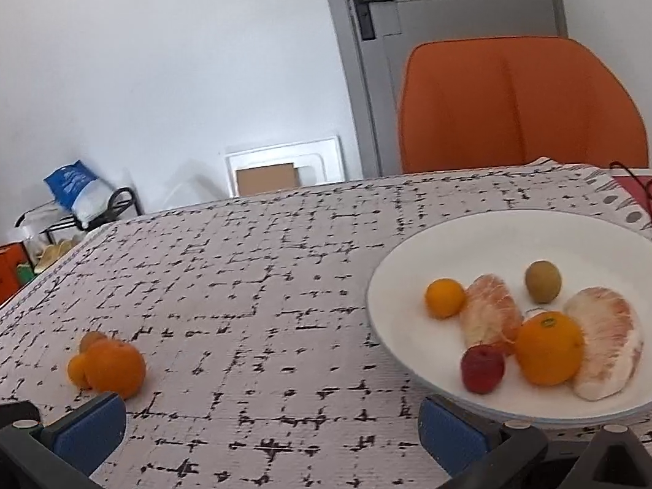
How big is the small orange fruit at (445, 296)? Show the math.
Real span ~ 2.4 cm
Edges: (445, 278), (445, 318)
Apparent span = 318 - 278 = 40 px
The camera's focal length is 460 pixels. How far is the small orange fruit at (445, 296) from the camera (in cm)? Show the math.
Distance = focal length * real span / apparent span = 460 * 2.4 / 40 = 27.6 cm
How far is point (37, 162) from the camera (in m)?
2.03
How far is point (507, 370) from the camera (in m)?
0.22
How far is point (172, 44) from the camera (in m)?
1.63
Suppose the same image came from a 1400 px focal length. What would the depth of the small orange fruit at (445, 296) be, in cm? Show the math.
Distance = focal length * real span / apparent span = 1400 * 2.4 / 40 = 84.0 cm
